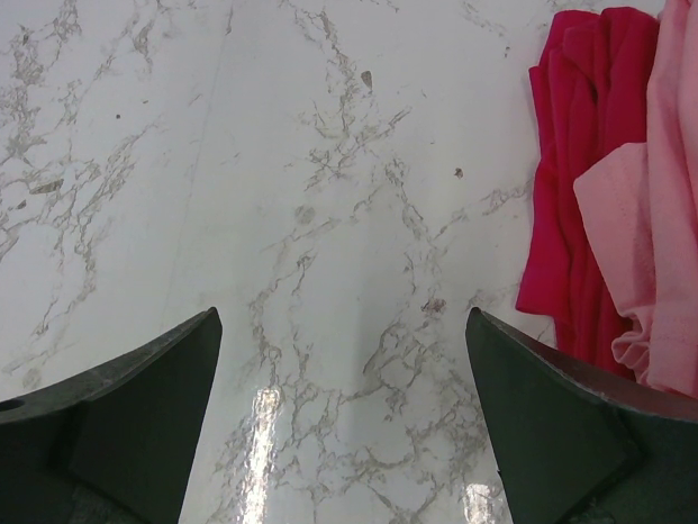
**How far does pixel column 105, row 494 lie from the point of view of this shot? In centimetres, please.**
approximately 8.0 cm

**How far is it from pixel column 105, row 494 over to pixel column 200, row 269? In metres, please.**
approximately 0.200 m

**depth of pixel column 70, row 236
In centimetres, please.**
approximately 29.4 cm

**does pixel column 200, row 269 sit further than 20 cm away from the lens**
yes

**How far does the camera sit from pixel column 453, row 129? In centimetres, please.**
approximately 27.5 cm

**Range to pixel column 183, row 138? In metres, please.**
approximately 0.305 m

